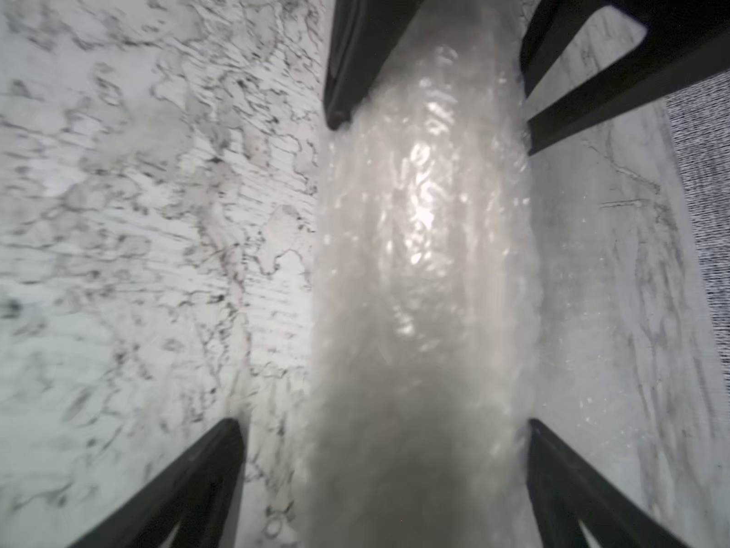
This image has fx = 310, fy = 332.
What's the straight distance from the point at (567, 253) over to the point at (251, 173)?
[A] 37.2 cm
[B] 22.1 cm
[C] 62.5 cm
[B] 22.1 cm
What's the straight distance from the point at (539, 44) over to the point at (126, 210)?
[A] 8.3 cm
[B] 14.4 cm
[B] 14.4 cm
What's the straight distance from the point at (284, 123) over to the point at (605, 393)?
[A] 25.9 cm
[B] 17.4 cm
[A] 25.9 cm
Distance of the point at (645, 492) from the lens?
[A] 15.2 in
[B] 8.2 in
[B] 8.2 in
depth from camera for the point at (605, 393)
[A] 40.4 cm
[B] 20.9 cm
[B] 20.9 cm
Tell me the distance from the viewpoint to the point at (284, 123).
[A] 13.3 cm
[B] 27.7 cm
[A] 13.3 cm
